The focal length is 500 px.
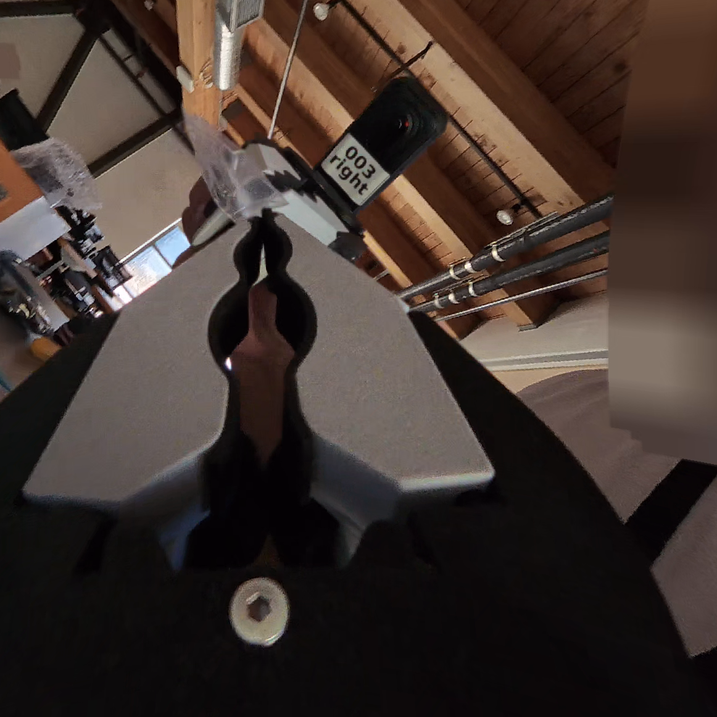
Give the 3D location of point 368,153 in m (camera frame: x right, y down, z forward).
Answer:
(0.007, -0.131, 0.302)

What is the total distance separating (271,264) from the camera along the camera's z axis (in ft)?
0.39

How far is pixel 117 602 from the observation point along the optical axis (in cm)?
5.2

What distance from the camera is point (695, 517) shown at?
10.62 inches

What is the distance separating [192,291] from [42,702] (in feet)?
0.22

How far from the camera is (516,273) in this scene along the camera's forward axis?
3584 mm

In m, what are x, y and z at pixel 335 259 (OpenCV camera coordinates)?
(-0.005, -0.023, 0.110)

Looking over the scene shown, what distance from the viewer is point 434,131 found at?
0.28 metres

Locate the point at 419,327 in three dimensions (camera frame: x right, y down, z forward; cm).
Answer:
(1.1, -0.7, 9.6)

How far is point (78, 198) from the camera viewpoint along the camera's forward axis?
0.63 meters

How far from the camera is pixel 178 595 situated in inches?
2.12

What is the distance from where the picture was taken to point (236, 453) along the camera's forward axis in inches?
2.94

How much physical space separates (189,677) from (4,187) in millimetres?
464

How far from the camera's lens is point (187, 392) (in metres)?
0.08
